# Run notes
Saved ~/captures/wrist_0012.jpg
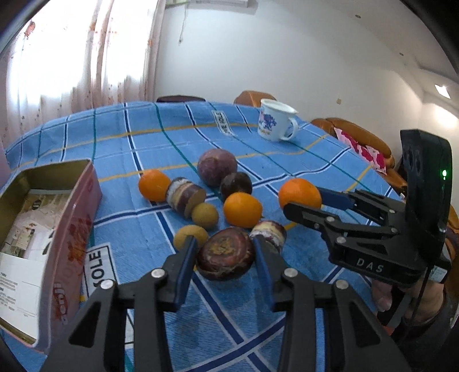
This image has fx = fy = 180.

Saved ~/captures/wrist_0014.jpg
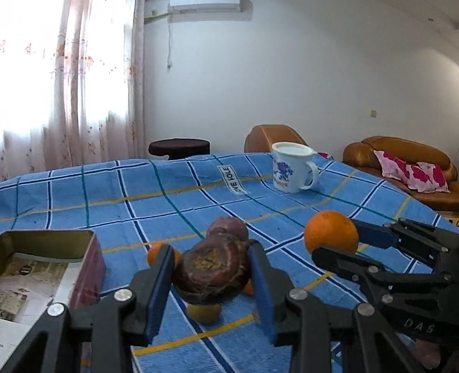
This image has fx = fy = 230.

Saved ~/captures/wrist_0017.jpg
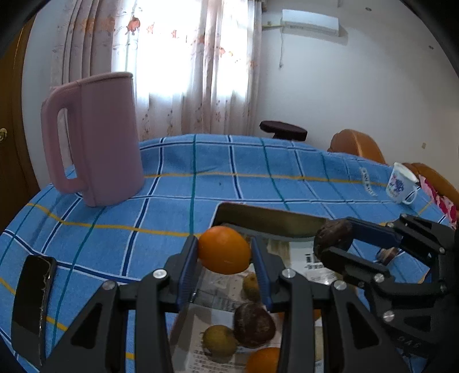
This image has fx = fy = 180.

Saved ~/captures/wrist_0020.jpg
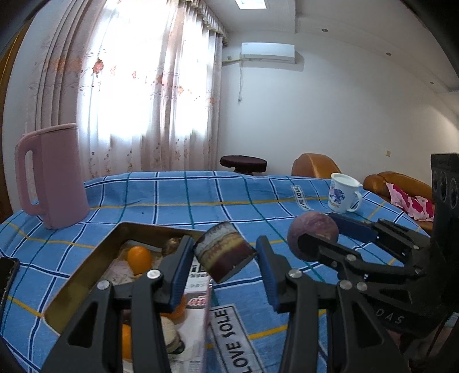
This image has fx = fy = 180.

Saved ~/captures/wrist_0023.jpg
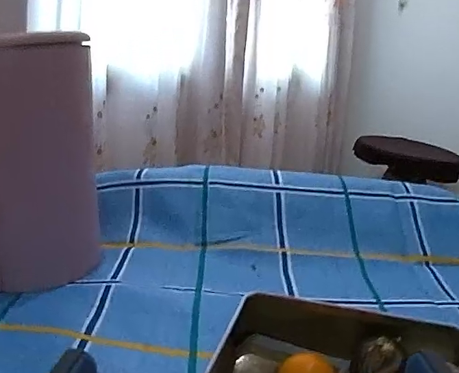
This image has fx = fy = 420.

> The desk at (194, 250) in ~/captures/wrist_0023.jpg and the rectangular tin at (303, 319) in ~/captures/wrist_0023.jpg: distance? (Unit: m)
0.172 m
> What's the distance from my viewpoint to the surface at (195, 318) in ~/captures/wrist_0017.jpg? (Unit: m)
0.128 m
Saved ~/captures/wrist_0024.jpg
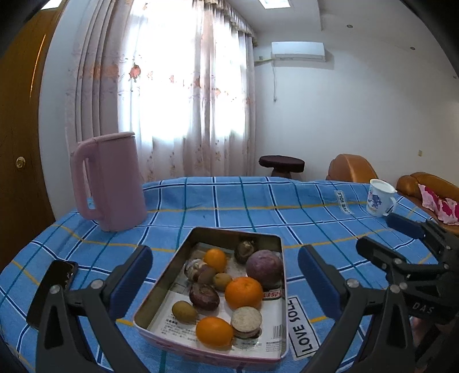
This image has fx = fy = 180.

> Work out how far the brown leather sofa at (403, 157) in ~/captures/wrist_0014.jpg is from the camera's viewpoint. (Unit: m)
2.202 m
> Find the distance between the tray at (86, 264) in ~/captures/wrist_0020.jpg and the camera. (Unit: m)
0.145 m
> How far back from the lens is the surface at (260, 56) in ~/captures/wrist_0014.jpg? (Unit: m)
2.307 m
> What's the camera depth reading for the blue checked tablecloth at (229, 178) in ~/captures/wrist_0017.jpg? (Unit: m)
0.340 m
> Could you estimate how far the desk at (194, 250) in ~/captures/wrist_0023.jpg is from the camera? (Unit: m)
0.406 m
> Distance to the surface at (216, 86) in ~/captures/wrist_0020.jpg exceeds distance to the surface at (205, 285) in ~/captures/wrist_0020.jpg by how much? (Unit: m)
1.946 m
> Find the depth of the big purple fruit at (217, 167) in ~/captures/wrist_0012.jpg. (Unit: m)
0.202 m
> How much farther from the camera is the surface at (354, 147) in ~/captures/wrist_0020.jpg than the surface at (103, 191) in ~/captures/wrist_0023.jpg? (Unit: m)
1.572 m
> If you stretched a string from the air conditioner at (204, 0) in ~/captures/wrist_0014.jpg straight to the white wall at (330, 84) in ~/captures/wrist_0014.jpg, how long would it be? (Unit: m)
1.738 m
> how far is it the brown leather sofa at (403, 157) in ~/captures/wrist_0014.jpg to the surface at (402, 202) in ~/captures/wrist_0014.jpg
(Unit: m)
2.581 m
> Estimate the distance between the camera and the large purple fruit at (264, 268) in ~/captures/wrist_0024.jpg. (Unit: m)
0.204 m
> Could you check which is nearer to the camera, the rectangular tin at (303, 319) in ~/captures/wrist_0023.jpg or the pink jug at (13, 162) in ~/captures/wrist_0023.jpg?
the rectangular tin
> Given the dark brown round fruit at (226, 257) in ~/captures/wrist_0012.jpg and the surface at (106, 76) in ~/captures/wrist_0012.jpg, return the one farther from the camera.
the surface at (106, 76) in ~/captures/wrist_0012.jpg
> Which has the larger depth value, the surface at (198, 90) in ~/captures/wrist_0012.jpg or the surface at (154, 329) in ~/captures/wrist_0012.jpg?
the surface at (198, 90) in ~/captures/wrist_0012.jpg
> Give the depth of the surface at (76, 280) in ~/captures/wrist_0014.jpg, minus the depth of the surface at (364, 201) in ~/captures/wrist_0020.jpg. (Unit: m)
-0.281 m
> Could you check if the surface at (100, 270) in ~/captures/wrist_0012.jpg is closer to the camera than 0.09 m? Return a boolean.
false
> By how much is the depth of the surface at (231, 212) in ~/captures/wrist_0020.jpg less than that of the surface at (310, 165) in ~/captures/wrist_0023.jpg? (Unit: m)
1.856 m
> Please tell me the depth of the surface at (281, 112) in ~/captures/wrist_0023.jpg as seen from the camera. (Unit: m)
1.956 m
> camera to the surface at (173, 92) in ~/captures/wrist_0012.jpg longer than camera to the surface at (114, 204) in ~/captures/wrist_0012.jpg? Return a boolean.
true
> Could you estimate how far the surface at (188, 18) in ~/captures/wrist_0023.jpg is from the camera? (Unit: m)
1.324 m
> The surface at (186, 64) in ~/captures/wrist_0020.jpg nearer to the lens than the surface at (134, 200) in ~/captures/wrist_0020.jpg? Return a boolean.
false
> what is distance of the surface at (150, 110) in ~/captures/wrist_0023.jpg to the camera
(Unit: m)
1.262 m
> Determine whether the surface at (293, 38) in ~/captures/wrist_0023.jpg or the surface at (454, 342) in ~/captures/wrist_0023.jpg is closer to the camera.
the surface at (454, 342) in ~/captures/wrist_0023.jpg
